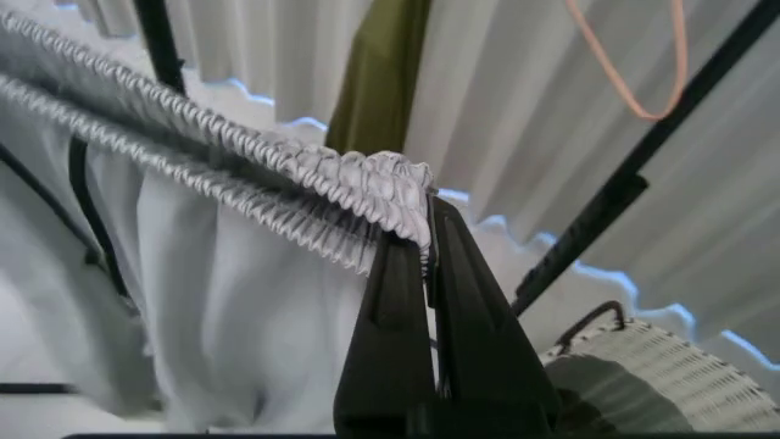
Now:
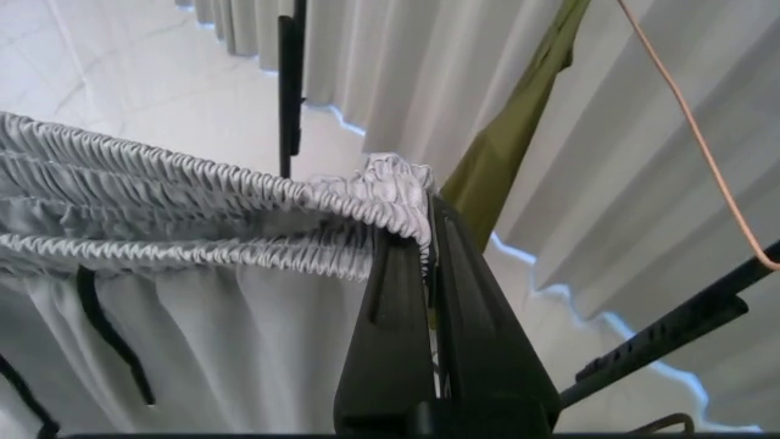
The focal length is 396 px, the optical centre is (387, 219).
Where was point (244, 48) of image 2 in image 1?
[119, 29]
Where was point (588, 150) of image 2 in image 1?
[495, 77]
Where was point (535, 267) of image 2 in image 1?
[470, 204]
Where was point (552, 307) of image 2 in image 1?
[492, 238]
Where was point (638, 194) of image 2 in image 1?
[547, 112]
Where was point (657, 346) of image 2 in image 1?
[579, 242]
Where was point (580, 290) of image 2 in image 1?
[514, 218]
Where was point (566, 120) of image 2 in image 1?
[469, 49]
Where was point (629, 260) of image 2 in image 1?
[551, 178]
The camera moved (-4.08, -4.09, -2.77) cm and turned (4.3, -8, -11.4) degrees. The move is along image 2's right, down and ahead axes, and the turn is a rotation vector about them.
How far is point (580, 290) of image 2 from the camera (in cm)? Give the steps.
Same point in image 1: (514, 218)
Lens distortion: small
Without the rotation = (514, 218) rotated by (-4.3, 8, 11.4) degrees = (573, 281)
Shift in y = 281 - 290 = -9 px, too small to triangulate
Depth ≈ 127.2 cm
